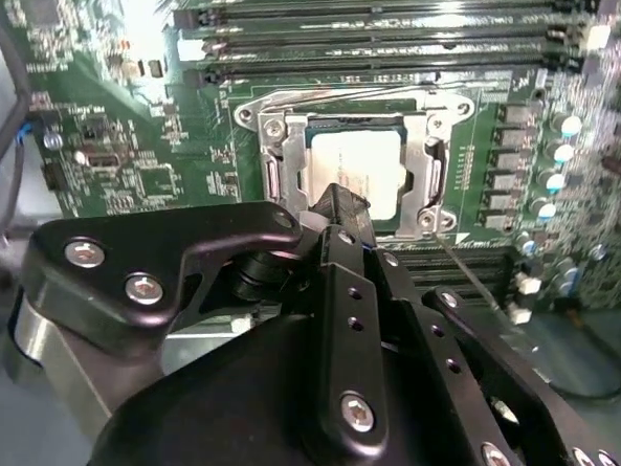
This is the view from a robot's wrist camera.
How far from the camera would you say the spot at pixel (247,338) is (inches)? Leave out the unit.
3.0
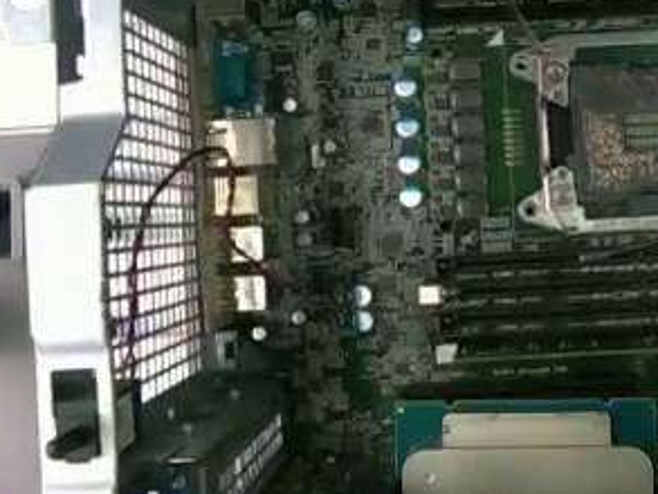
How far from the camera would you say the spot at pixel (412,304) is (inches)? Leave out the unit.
13.4
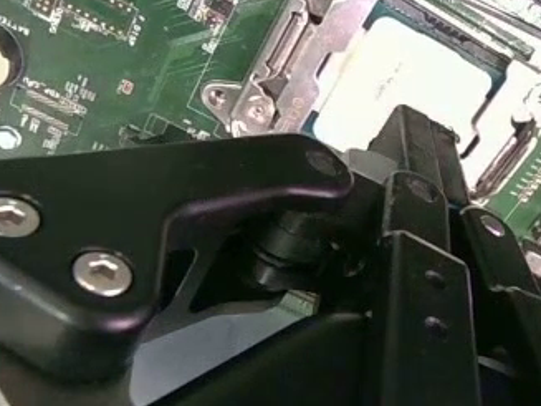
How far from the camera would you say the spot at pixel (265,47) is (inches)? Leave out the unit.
7.4
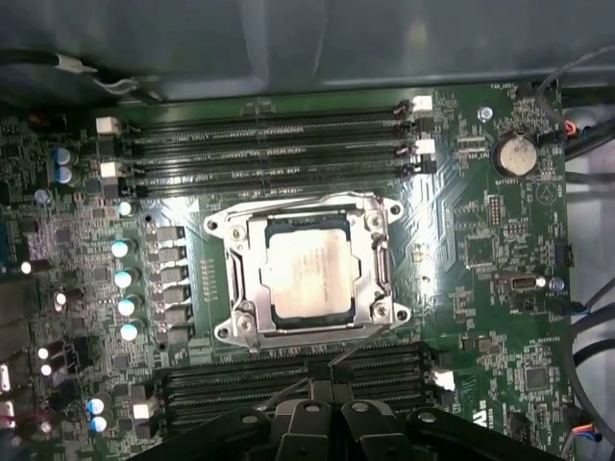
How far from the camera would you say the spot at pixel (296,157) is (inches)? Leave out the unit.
7.7
